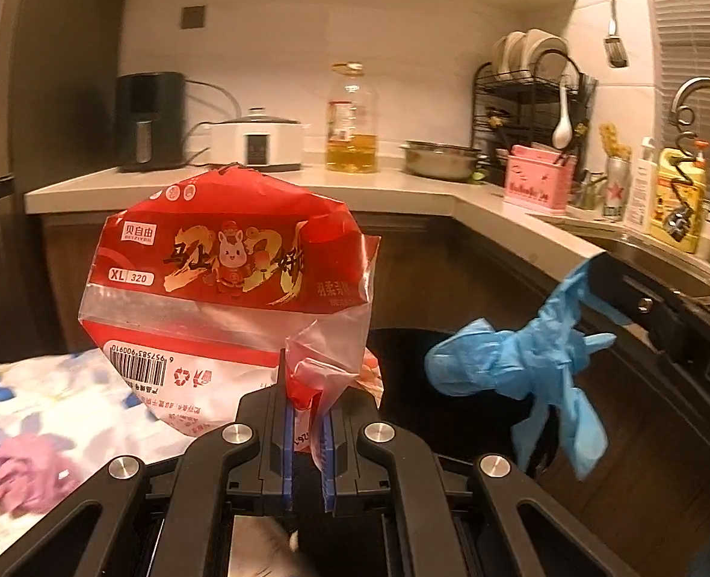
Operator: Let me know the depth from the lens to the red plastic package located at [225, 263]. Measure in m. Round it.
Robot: 0.15m.
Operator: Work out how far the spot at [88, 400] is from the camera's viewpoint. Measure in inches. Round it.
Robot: 12in.
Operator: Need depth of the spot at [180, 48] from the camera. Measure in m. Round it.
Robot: 0.98m.
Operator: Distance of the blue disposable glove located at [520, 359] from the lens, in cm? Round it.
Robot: 16cm.
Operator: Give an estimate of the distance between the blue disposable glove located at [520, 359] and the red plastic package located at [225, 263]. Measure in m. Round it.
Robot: 0.14m.
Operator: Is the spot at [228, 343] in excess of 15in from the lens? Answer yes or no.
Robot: No.
